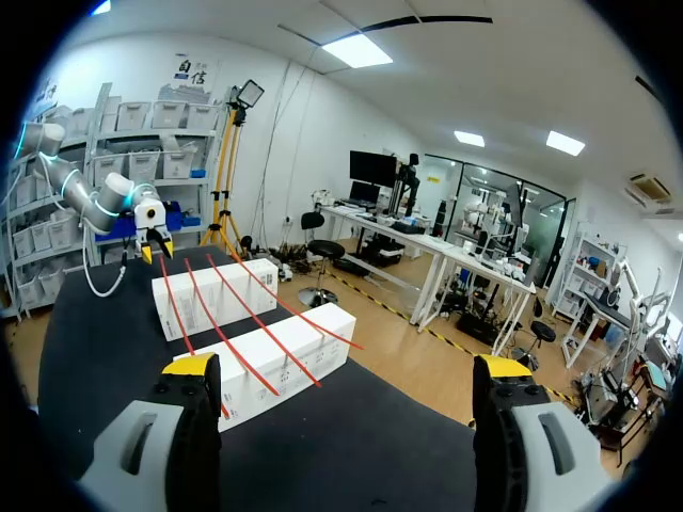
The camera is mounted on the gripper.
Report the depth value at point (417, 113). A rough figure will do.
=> Point (417, 113) lies at roughly 3.2 metres from the camera.
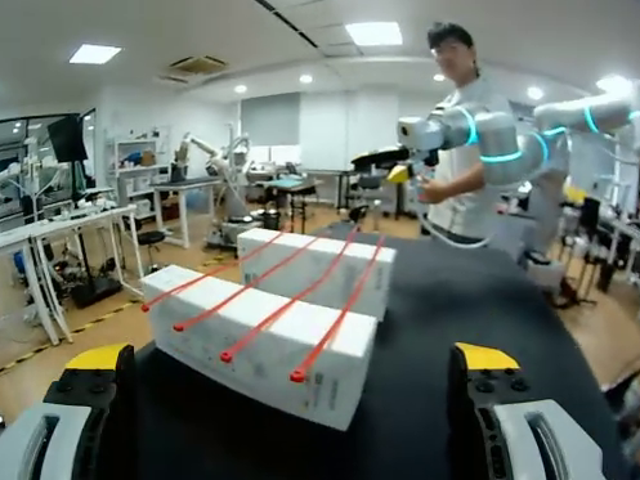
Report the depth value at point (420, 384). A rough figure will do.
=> Point (420, 384) lies at roughly 0.3 metres from the camera.
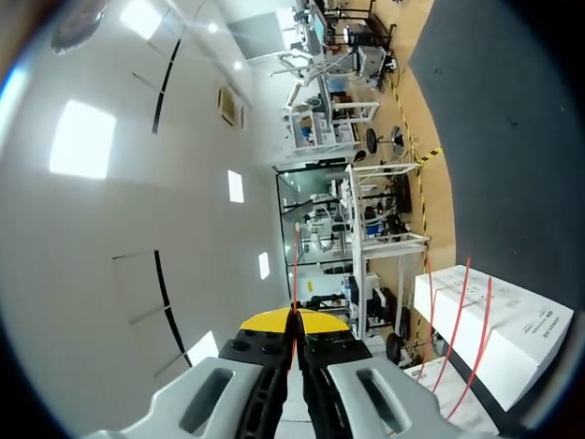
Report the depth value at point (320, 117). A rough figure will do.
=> Point (320, 117) lies at roughly 4.0 metres from the camera.
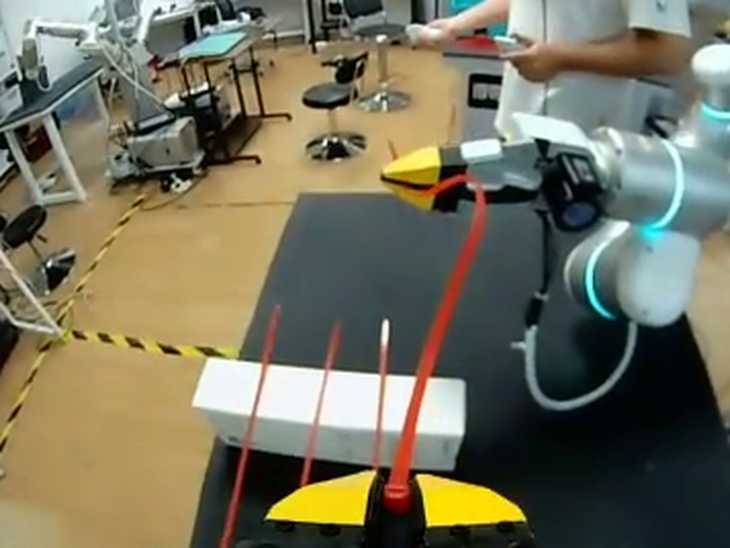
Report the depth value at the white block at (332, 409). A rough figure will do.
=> The white block at (332, 409) lies at roughly 0.4 metres from the camera.
